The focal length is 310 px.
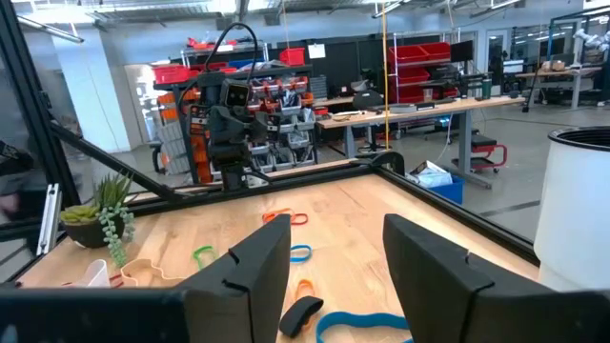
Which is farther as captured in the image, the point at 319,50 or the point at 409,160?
the point at 319,50

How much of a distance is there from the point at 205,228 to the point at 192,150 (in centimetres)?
202.0

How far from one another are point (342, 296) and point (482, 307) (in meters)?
0.33

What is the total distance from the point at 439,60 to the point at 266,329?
4.74 m

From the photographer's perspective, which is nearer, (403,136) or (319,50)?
(319,50)

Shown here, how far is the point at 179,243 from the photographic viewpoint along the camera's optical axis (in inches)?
21.55

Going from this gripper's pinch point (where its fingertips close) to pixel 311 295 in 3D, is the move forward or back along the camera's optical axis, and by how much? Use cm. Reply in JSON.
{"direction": "forward", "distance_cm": 26.3}

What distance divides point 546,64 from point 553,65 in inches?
3.51

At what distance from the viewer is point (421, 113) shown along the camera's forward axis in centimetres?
238.7

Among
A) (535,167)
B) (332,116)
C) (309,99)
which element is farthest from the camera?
(535,167)

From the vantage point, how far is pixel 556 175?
0.20 m

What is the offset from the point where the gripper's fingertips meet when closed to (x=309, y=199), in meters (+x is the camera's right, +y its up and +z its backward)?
(-0.004, -0.039, -0.567)

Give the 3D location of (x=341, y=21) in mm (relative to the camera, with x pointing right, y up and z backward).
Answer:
(546, 2353, -4768)

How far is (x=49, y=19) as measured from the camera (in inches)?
155.47

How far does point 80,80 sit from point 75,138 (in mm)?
4940

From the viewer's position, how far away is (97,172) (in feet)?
2.34

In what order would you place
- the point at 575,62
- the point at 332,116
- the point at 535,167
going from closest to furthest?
the point at 332,116 → the point at 535,167 → the point at 575,62

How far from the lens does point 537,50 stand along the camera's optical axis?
497.9 cm

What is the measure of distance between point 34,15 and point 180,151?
3.31 m

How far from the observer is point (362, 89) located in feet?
12.59

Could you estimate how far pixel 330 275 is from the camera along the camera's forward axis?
1.332 ft

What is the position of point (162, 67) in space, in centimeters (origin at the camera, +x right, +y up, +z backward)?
(-106.1, 78.1, -226.2)

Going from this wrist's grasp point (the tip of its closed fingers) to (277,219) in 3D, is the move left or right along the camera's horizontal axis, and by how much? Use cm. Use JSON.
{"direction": "left", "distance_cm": 2.0}

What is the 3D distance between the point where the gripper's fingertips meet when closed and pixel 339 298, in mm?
284

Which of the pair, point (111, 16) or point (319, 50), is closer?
point (319, 50)

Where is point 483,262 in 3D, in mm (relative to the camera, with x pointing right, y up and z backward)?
(40, -20, -69)

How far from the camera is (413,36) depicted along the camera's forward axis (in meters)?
4.55
